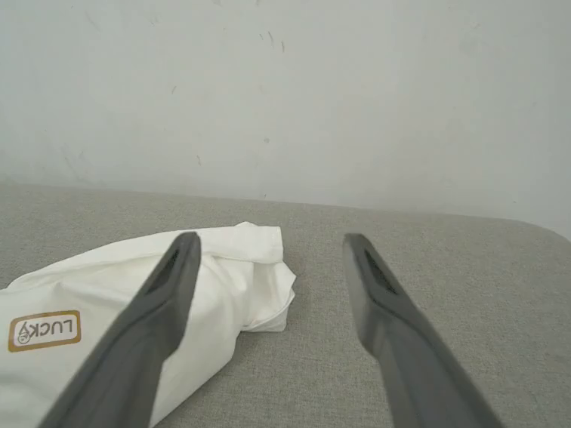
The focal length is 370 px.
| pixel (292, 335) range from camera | 33 cm |
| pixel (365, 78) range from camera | 55 cm |
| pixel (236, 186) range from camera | 69 cm |
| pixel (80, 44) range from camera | 57 cm |
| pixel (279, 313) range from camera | 32 cm |
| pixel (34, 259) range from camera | 39 cm |
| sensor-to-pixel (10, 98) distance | 63 cm |
